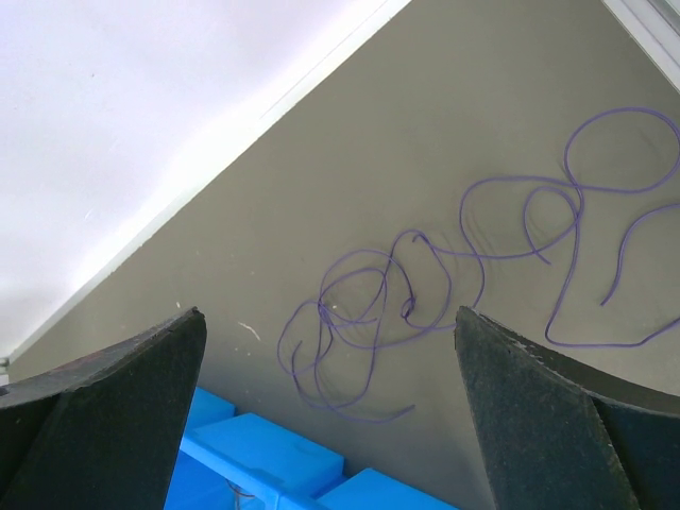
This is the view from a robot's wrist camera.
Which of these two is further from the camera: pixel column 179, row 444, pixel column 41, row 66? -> Pixel column 41, row 66
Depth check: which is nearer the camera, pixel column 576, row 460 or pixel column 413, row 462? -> Pixel column 576, row 460
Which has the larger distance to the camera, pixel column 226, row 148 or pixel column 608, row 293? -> Pixel column 226, row 148
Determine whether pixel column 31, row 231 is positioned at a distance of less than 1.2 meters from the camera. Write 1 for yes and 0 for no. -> 1
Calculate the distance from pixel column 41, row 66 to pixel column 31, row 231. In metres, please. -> Approximately 0.275 meters
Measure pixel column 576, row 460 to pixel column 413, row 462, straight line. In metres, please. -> Approximately 0.320 meters
